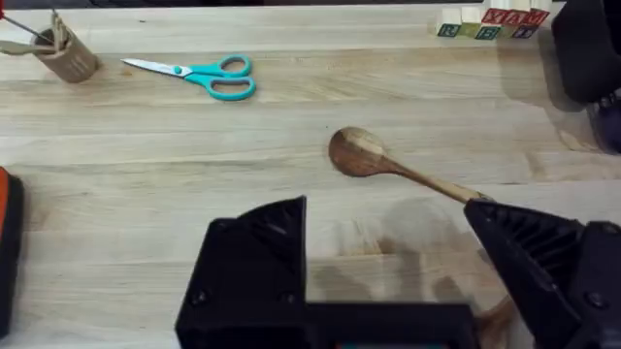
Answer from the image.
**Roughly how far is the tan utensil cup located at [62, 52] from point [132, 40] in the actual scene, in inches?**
approx 4.2 inches

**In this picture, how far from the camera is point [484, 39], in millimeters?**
Point [484, 39] sits about 569 millimeters away.

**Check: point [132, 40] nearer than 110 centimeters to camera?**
yes

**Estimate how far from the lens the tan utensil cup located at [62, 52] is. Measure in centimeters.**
About 48.1 centimeters.

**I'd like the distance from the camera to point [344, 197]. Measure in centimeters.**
It's roughly 48.5 centimeters from the lens.

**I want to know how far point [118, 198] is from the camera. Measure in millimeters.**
Roughly 479 millimeters.

